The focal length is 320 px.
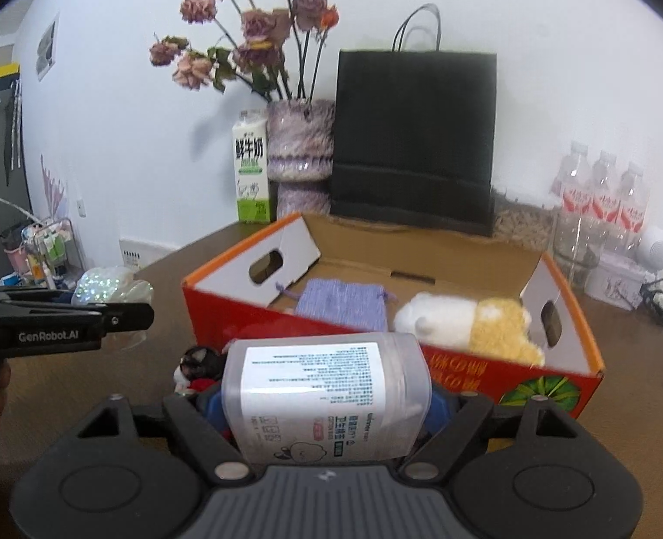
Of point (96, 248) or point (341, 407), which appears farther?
point (96, 248)

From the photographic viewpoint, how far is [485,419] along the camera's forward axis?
0.239 feet

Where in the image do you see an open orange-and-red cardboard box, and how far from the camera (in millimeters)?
[454,364], 182 millimeters

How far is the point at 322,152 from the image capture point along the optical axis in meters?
0.539

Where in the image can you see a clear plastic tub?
(323, 394)

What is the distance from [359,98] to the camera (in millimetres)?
464

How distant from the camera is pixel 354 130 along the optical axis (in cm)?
48.7

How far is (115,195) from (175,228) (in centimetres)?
39.4

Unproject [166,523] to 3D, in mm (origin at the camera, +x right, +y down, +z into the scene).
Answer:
(-26, 39, 34)

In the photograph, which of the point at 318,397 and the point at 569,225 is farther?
the point at 569,225

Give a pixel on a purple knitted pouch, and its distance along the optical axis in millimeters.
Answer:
(340, 302), 348 millimeters

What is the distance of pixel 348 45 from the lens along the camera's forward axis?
20.52 inches

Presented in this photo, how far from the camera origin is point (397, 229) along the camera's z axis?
0.402m

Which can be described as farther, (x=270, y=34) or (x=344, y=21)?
(x=344, y=21)

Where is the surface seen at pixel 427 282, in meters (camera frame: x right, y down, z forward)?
(0.124, 0.016, 0.408)

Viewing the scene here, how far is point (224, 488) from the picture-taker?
4.6cm

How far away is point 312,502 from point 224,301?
0.209 m

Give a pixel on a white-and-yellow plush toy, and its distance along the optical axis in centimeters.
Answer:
(466,325), 24.5 centimeters

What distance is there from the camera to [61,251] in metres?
1.187

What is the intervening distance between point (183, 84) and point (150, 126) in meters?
0.513

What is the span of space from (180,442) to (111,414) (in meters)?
0.027
